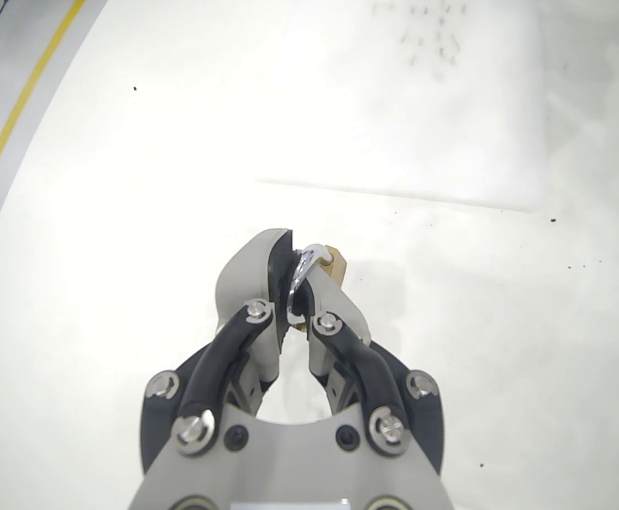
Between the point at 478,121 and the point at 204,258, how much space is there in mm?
221

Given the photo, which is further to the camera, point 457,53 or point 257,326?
point 457,53

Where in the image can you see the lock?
(337, 266)

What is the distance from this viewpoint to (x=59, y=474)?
0.18 meters

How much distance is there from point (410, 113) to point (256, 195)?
12.7 cm

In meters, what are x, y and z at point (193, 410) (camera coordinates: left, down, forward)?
(0.028, 0.038, 0.061)

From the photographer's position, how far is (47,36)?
4.218ft

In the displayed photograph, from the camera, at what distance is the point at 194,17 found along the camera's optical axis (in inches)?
8.80

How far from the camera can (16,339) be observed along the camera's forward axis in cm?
19.7

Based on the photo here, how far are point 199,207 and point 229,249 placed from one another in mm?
42

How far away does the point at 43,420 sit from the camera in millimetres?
185

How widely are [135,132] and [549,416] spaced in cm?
36.8

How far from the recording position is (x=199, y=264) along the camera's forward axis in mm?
191

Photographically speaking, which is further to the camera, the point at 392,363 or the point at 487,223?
the point at 487,223

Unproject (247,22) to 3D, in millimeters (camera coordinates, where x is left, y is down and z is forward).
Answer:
(53, -201, 216)

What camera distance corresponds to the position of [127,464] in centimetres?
17.5

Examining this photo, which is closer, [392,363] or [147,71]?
[392,363]

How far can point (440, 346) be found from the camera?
0.556ft
